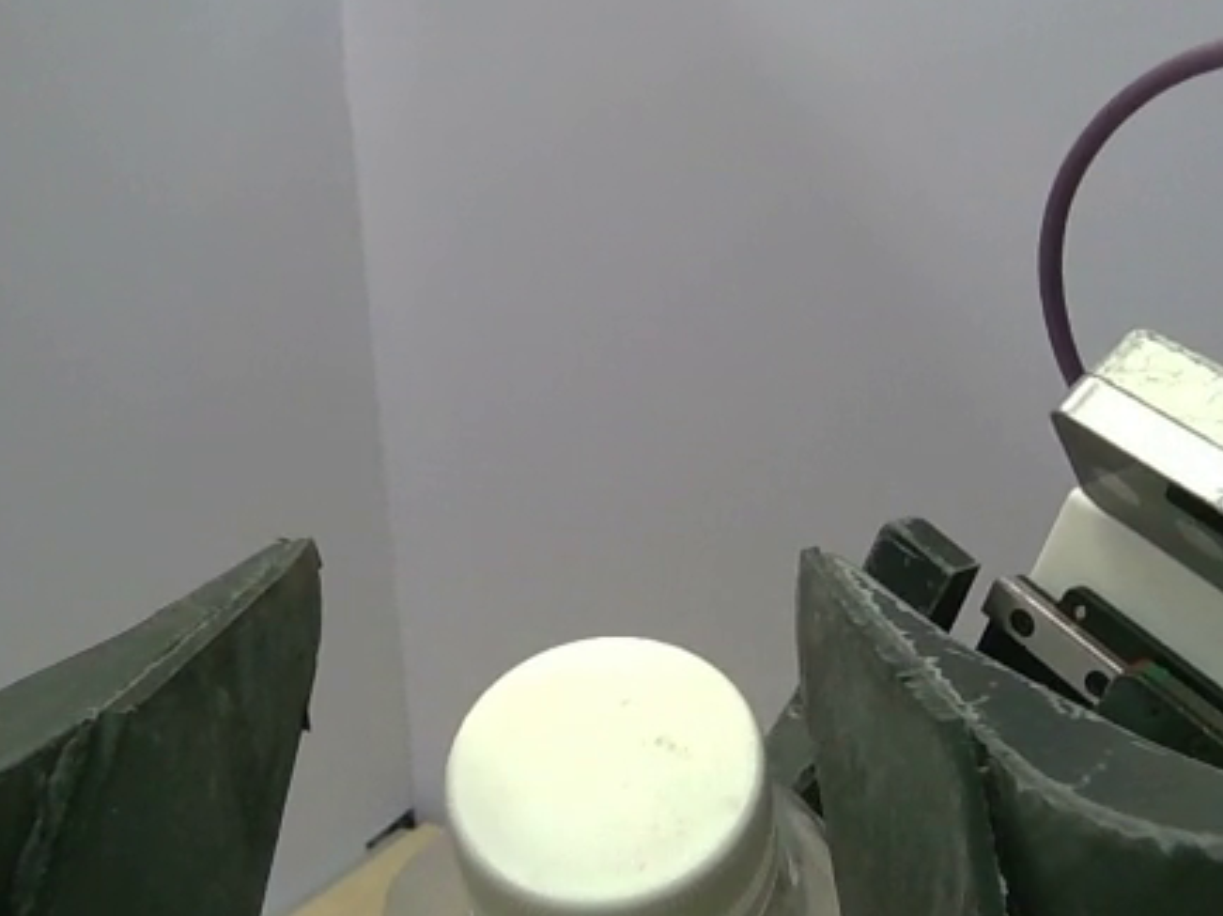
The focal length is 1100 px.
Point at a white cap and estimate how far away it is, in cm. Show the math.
Position in the image: (607, 770)
Opposite edges: (459, 846), (767, 792)
Size in the image = √((767 - 459)² + (846 - 792)²) = 313 px
Real size ≈ 3.6 cm
Distance from the camera = focal length × real size / size in the image = 1100 × 3.6 / 313 = 12.7 cm
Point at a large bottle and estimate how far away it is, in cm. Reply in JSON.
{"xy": [618, 897], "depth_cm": 11.6}
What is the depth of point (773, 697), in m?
0.802
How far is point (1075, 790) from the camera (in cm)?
7.5
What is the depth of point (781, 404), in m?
0.767
